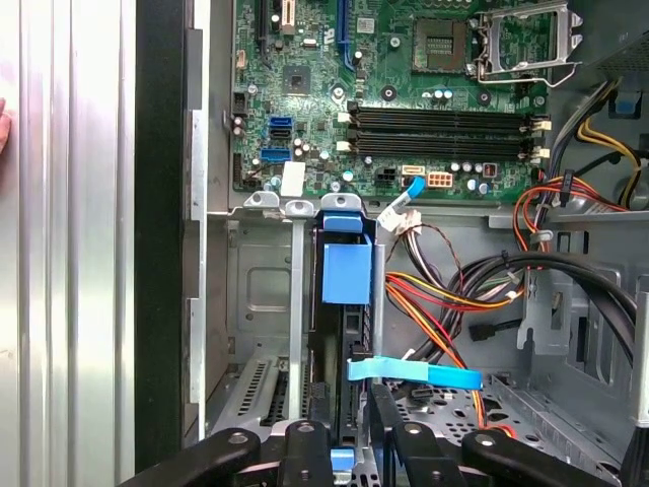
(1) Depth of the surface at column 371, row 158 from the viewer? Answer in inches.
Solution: 12.5 in
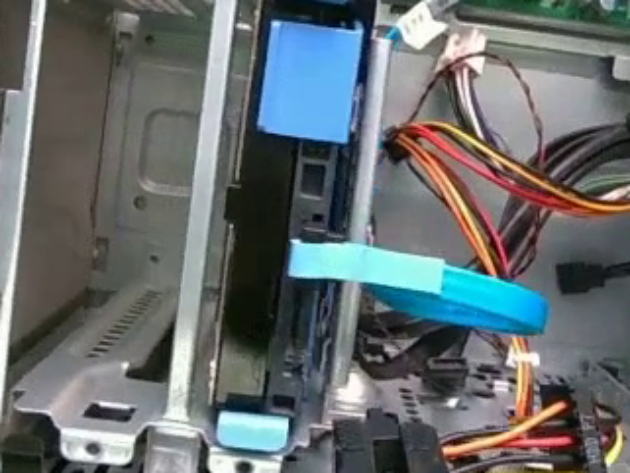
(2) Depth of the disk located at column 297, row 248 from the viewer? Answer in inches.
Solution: 6.9 in
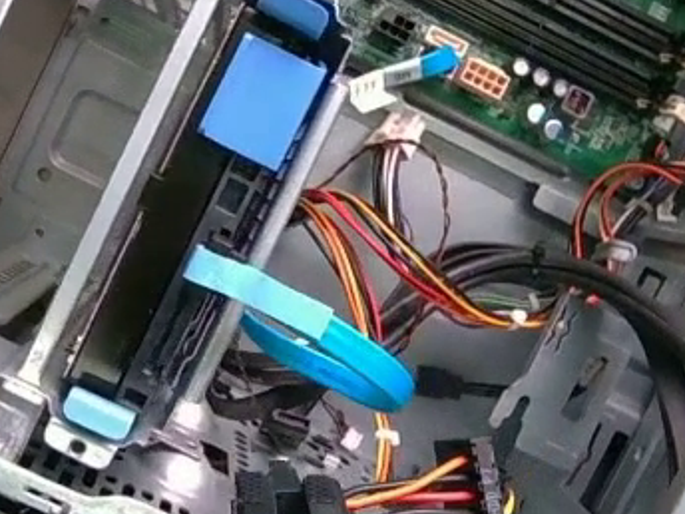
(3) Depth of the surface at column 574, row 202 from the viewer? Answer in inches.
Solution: 14.1 in
